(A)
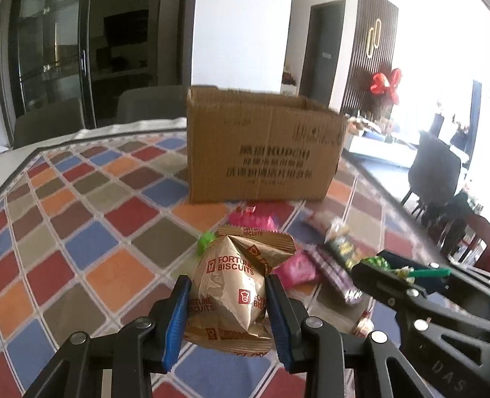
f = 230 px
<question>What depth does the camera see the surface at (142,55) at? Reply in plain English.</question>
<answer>Roughly 100 in from the viewpoint.</answer>
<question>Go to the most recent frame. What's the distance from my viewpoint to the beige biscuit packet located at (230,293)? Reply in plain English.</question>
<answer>I'd estimate 4 in.</answer>
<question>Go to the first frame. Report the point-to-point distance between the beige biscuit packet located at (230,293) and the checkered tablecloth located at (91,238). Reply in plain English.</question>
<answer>roughly 10 in</answer>
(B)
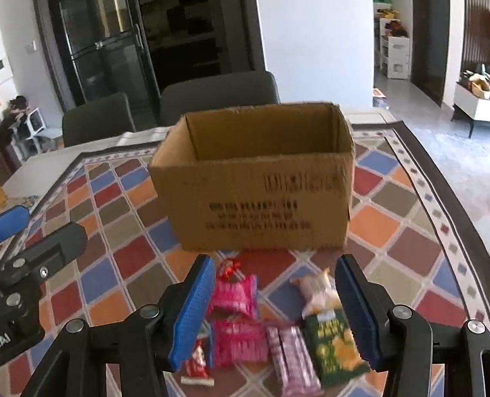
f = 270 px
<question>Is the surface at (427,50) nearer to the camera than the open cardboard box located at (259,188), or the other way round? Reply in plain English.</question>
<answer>The open cardboard box located at (259,188), I think.</answer>
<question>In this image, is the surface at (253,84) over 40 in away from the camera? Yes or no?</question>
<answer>No</answer>
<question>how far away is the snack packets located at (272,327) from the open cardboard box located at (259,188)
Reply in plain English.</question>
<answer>It comes to 6 in.</answer>
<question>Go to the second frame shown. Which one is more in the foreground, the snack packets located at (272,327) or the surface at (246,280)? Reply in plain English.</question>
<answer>Should be the snack packets located at (272,327).</answer>
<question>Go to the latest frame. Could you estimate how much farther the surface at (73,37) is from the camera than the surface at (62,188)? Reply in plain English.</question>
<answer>By about 30 in.</answer>
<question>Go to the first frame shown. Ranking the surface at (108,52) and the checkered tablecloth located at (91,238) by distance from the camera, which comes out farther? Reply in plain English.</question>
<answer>Looks like the surface at (108,52).</answer>
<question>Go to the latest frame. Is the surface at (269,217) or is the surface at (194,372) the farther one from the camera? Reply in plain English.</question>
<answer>That would be the surface at (269,217).</answer>
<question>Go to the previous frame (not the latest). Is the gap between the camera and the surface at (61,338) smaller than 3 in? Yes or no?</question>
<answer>No</answer>
